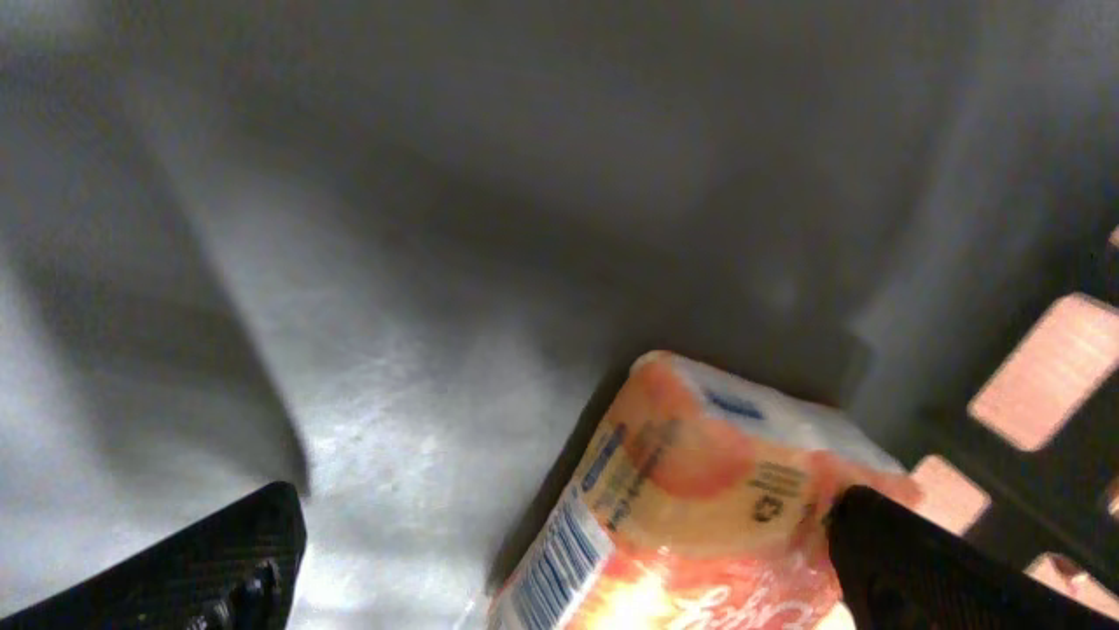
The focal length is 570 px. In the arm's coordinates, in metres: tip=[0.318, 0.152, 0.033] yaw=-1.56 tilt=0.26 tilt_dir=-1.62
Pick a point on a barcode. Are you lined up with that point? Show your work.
Barcode: pixel (562, 567)
Where the gripper would land: (558, 516)
Gap right in the image ≈ 0.000 m
Gap up in the image ≈ -0.008 m
Image right, in the arm's axes = (cos(yaw), sin(yaw)) = (cos(-1.56), sin(-1.56)) = (0.011, -1.000)
Image up, in the arm's axes = (-sin(yaw), cos(yaw)) = (1.000, 0.011)
Move = gap right × image right + gap up × image up = 0.000 × (0.011, -1.000) + (-0.008) × (1.000, 0.011) = (-0.008, 0.000) m
Goal = tip + move = (0.318, 0.152) + (-0.008, 0.000) = (0.310, 0.152) m
Length of the move = √((-0.008)² + 0.000²) = 0.008 m
Lined up (within 0.02 m)? 0.008 < 0.02, so yes
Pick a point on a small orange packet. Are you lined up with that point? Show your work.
Small orange packet: pixel (682, 543)
Where the gripper would land: (558, 516)
Gap right in the image ≈ 0.015 m
Gap up in the image ≈ 0.006 m (measured in the arm's xy plane; from this camera angle, the point appears below the landing spot)
Image right, in the arm's axes = (cos(yaw), sin(yaw)) = (cos(-1.56), sin(-1.56)) = (0.011, -1.000)
Image up, in the arm's axes = (-sin(yaw), cos(yaw)) = (1.000, 0.011)
Move = gap right × image right + gap up × image up = 0.015 × (0.011, -1.000) + 0.006 × (1.000, 0.011) = (0.006, -0.015) m
Goal = tip + move = (0.318, 0.152) + (0.006, -0.015) = (0.324, 0.137) m
Length of the move = √(0.006² + (-0.015)²) = 0.016 m
Lined up (within 0.02 m)? 0.016 < 0.02, so yes
